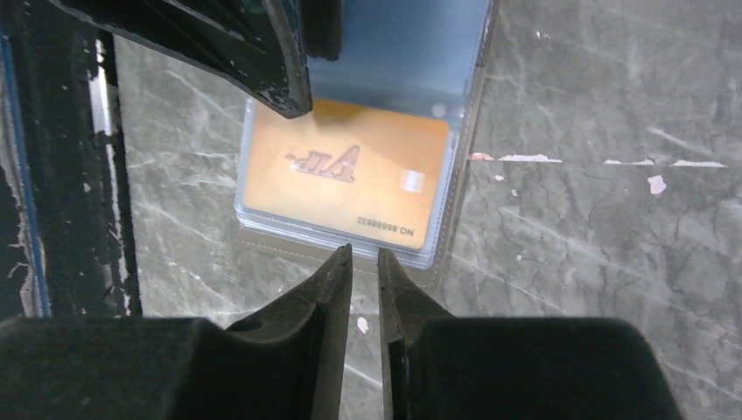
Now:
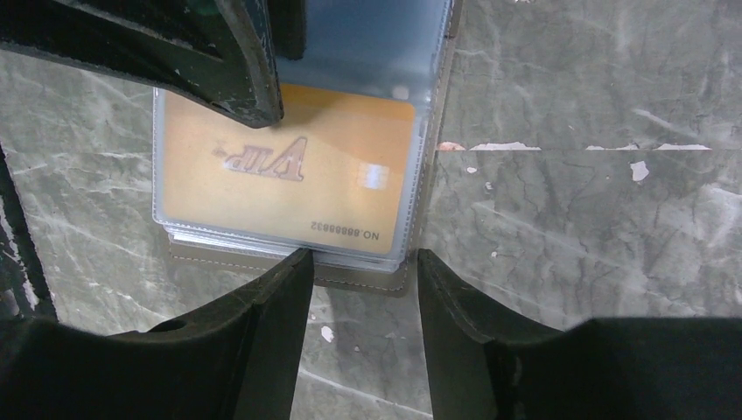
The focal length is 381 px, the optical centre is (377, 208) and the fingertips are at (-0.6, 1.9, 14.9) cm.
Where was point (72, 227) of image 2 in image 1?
[164, 213]
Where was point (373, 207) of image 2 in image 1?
[410, 207]
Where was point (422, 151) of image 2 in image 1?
[453, 161]
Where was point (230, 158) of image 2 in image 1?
[298, 161]
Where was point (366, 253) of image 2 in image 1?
[402, 247]
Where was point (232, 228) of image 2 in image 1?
[294, 219]
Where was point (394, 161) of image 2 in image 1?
[429, 169]
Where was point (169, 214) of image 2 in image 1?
[246, 205]
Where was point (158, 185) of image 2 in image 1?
[242, 180]
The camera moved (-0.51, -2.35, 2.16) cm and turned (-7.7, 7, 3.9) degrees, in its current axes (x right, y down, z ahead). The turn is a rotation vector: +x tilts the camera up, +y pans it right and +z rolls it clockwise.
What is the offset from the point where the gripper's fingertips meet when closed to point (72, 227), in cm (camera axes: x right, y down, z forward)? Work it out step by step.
Match in image 1: (164, 213)
Lens distortion: small
Without the rotation = (164, 213) rotated by (7.7, -7, -3.9) degrees = (96, 177)
Disparity in y = 177 - 227 = -50 px
Pixels from centre = 177 - 208 = -31 px
Depth = (focal length * move down - pixels from centre * move ahead) / disparity = (381 * (-2.35) - (-31) * 2.16) / (-50) = (-895.35 - (-66.96)) / (-50) = -828.39 / (-50) = 16.6 cm
Right of the camera ~ -13.5 cm
Down from the camera ~ 0.8 cm
From the fingertips = (right, down, depth) - fingertips = (-13.5, 0.8, 16.6) - (-0.6, 1.9, 14.9) = (-12.9, -1.1, 1.7) cm
If I closed now, would that point be between the fingertips? no
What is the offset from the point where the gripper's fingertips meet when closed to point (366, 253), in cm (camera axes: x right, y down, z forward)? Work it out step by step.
Match in image 1: (402, 247)
Lens distortion: small
Without the rotation = (402, 247) rotated by (7.7, -7, -3.9) degrees = (356, 195)
Disparity in y = 195 - 253 = -58 px
Pixels from centre = 195 - 208 = -13 px
Depth = (focal length * move down - pixels from centre * move ahead) / disparity = (381 * (-2.35) - (-13) * 2.16) / (-58) = (-895.35 - (-28.08)) / (-58) = -867.27 / (-58) = 15.0 cm
Right of the camera = (x - centre x) * depth / focal length = (366 - 377) * 15.0 / 381 = -0.4 cm
Down from the camera = (y - centre y) * depth / focal length = (253 - 208) * 15.0 / 381 = 1.8 cm
From the fingertips = (right, down, depth) - fingertips = (-0.4, 1.8, 15.0) - (-0.6, 1.9, 14.9) = (0.2, -0.1, 0.1) cm
If I closed now, would that point be between the fingertips? yes
